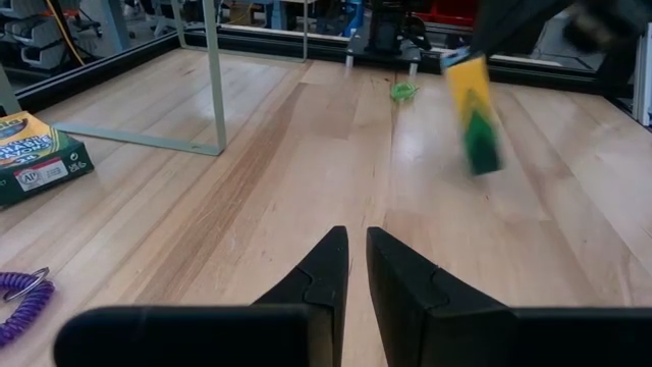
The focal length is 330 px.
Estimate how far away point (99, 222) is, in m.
0.235
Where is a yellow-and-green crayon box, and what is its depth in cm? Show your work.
Pixel: (467, 76)
Endpoints: (460, 50), (493, 170)
Size in pixels = √((493 − 460)² + (170 − 50)²) = 124 px
Physical size ≈ 10.4 cm
Depth = focal length × physical size / size in pixels = 330 × 10.4 / 124 = 27.7 cm
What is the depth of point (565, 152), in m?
0.366
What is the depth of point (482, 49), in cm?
26.6
